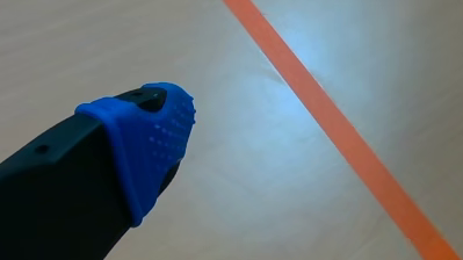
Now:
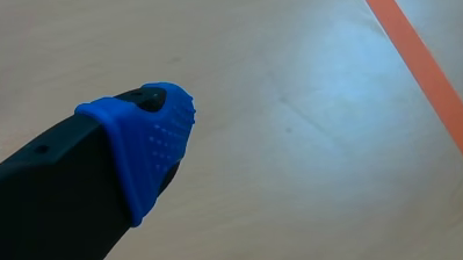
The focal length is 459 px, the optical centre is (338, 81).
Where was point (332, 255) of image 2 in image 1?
out of view
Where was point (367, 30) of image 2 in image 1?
[266, 80]
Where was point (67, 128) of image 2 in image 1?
on the gripper
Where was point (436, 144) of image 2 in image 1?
[339, 176]
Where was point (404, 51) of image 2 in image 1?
[302, 95]
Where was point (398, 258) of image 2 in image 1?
out of view
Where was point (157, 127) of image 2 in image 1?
on the gripper
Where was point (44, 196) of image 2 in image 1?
on the gripper
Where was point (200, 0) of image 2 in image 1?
[104, 72]
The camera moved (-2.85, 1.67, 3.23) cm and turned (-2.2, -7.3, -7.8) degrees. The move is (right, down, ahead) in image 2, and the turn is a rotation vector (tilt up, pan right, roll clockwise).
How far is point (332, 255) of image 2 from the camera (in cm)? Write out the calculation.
Same point in image 1: out of view, so can't triangulate
Depth ~ 25.0 cm
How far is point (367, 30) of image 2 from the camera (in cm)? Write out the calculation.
Same point in image 1: (266, 80)
Lens distortion: small
Without the rotation = (266, 80) rotated by (2.2, 7.3, 7.8) degrees = (327, 57)
Shift in x = 327 - 367 = -40 px
Pixels from centre = 327 - 338 = -11 px
Depth = (focal length * move right - pixels from centre * move ahead) / shift = (459 * (-2.85) - (-11) * 3.23) / (-40) = (-1308.15 - (-35.53)) / (-40) = -1272.62 / (-40) = 31.8 cm
